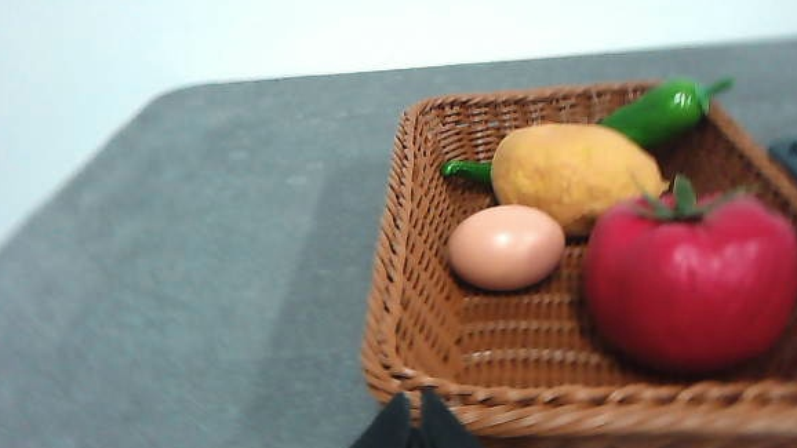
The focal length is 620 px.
* **the yellow-orange fruit at pixel (577, 174) left-right relation to gripper:** right
* **the pale egg at pixel (505, 247) lateral displacement from the jaws:** right 42 millimeters
* **gripper line-up move for the green chili pepper at pixel (668, 108):** right 146 millimeters, up 25 millimeters
* **claw tip to the wicker basket at pixel (419, 327) distance:** 138 millimeters
